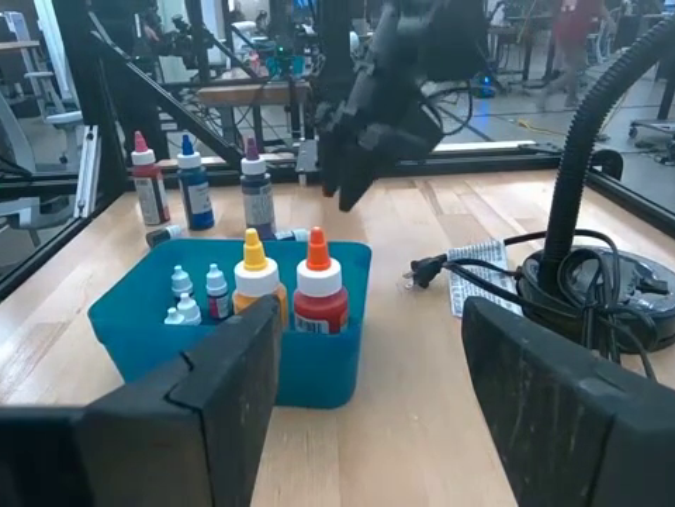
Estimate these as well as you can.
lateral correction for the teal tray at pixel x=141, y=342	left
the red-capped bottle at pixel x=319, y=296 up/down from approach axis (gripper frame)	6.2 cm down
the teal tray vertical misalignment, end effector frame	9.5 cm down
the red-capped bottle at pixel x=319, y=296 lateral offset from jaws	1.7 cm to the left
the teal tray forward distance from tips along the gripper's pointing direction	14.9 cm
